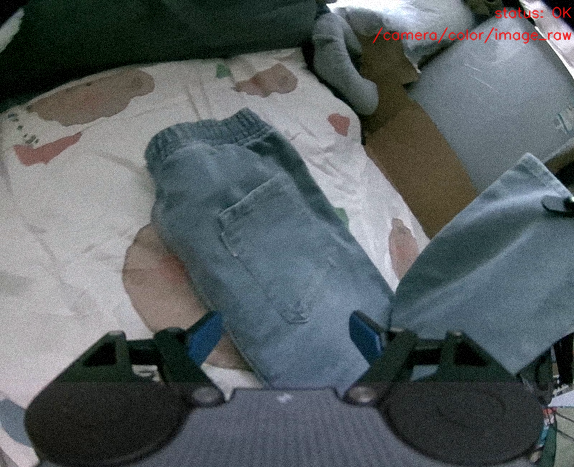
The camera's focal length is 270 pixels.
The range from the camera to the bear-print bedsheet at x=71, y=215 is 190 mm.
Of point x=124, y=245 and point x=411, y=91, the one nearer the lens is point x=124, y=245.
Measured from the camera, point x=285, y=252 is 301 mm away.
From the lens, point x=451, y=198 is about 671 mm away.
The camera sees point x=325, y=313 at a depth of 322 mm.
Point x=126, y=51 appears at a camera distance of 259 mm.
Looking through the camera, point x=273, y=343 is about 250 mm away.
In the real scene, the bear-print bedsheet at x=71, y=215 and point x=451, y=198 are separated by 864 mm, point to point.
